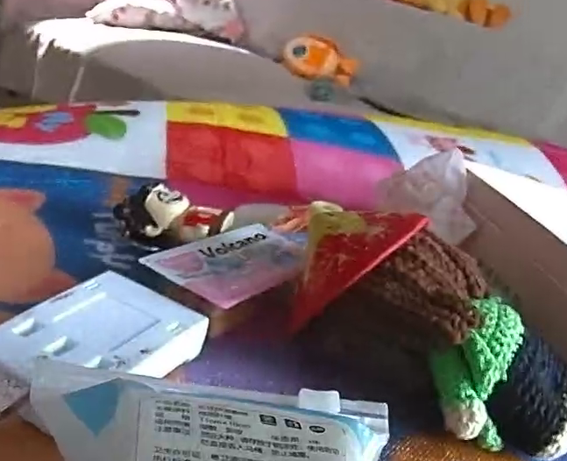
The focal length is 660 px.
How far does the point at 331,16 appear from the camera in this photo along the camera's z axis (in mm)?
1778

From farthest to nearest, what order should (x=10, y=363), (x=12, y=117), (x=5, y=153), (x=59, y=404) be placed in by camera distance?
(x=12, y=117) → (x=5, y=153) → (x=10, y=363) → (x=59, y=404)

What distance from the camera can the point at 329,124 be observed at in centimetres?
57.7

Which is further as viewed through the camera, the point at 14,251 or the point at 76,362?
the point at 14,251

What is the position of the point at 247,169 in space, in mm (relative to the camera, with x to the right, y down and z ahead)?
(-25, -45, 477)

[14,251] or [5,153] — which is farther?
[5,153]

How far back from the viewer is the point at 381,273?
238 millimetres

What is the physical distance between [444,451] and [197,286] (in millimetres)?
113

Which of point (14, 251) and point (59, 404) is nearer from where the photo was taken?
point (59, 404)

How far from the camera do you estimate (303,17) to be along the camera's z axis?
1.850 meters

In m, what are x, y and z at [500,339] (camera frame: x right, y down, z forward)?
(0.082, 0.038, 0.234)

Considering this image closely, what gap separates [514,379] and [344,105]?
132.5 cm

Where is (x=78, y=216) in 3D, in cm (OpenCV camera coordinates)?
(-10.7, -0.9, 33.4)

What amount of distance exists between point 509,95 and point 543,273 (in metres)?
1.178

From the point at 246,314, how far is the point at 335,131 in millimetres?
333

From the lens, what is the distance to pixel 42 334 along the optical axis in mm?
200

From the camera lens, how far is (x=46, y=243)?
298 mm

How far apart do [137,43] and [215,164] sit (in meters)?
1.240

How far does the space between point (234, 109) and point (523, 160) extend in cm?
29.8

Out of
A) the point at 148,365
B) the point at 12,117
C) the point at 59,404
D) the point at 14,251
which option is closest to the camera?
the point at 59,404

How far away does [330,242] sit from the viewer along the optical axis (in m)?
0.252

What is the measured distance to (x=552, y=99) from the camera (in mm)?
1305

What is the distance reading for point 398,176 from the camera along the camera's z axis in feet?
1.295
